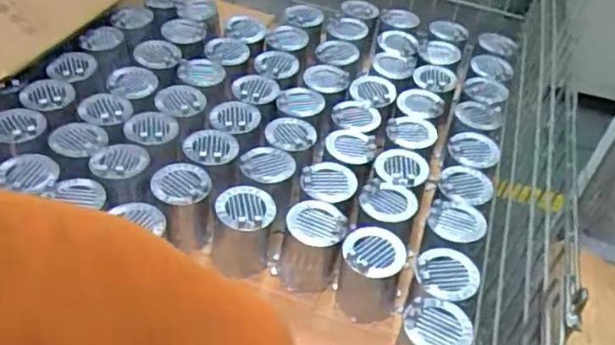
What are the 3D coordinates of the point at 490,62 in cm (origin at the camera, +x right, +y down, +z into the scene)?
(38.0, -22.7, 124.5)

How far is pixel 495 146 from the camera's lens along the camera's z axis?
105.4 centimetres

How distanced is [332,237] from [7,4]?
708 mm

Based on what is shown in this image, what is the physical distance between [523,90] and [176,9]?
28.23 inches

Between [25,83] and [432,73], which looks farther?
[432,73]

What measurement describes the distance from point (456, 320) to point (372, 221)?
0.647 feet

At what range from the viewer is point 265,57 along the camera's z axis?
3.927 feet

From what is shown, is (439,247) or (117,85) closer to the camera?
(439,247)

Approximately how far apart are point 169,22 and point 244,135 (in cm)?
40.0

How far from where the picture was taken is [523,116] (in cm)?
103.9

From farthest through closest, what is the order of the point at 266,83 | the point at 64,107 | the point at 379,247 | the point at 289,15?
the point at 289,15, the point at 266,83, the point at 64,107, the point at 379,247

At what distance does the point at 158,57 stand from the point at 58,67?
0.178 metres

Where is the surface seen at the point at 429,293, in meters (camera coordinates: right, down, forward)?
(0.163, 0.162, 0.802)

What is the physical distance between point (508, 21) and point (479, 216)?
60.6cm

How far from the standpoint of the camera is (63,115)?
3.210 ft

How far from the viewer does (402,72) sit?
1209 mm

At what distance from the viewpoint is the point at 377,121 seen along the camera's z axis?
42.25 inches

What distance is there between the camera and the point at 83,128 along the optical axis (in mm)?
971

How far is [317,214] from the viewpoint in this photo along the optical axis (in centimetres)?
88.5

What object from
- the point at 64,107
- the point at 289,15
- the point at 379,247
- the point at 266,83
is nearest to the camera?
the point at 379,247

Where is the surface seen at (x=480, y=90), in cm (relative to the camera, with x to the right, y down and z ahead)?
(33.0, -15.6, 114.4)

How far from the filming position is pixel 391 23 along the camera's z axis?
1.331 meters

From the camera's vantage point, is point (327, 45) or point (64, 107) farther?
point (327, 45)
